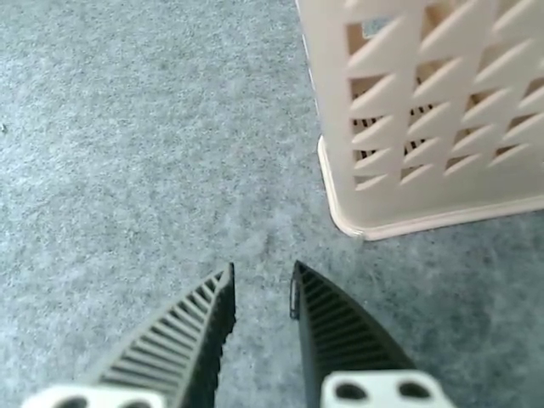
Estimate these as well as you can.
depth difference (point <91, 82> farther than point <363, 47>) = 18.8 centimetres
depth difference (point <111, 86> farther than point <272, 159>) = 6.3 centimetres
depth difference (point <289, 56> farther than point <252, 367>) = 7.7 centimetres
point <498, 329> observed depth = 14.7 centimetres
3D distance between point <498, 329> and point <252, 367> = 9.9 centimetres
